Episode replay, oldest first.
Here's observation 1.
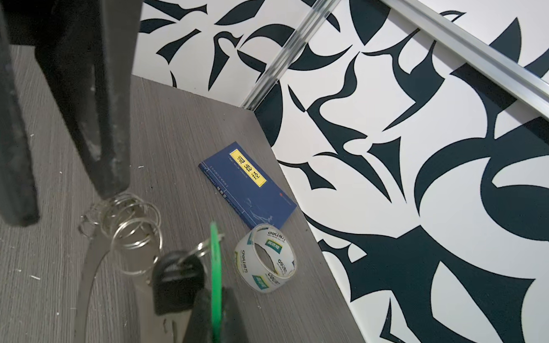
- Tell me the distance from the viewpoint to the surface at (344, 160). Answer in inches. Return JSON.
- {"estimate_in": 25.9}
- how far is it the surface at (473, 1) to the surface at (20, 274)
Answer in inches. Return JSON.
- {"estimate_in": 29.3}
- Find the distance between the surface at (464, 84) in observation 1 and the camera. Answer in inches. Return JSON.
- {"estimate_in": 20.8}
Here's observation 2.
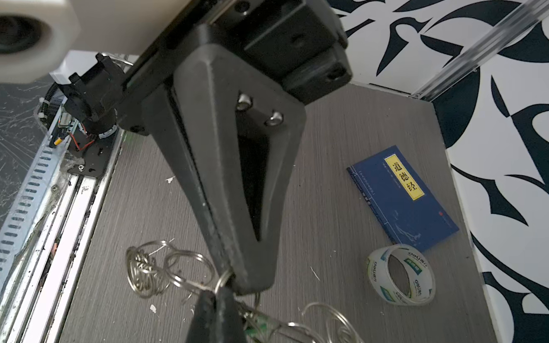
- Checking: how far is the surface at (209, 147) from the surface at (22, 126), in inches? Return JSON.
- {"estimate_in": 20.7}
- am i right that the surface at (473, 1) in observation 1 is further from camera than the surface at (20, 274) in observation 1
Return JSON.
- {"estimate": true}
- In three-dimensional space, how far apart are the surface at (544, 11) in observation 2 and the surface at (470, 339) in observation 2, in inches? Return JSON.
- {"estimate_in": 22.9}
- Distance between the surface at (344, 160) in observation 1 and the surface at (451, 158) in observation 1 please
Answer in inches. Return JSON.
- {"estimate_in": 7.3}
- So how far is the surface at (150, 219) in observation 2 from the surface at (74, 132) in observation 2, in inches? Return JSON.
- {"estimate_in": 7.8}
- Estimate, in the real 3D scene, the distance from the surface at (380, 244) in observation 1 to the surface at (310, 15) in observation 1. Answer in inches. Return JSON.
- {"estimate_in": 20.7}
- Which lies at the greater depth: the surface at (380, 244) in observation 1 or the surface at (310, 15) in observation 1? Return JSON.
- {"estimate": "surface at (310, 15) in observation 1"}
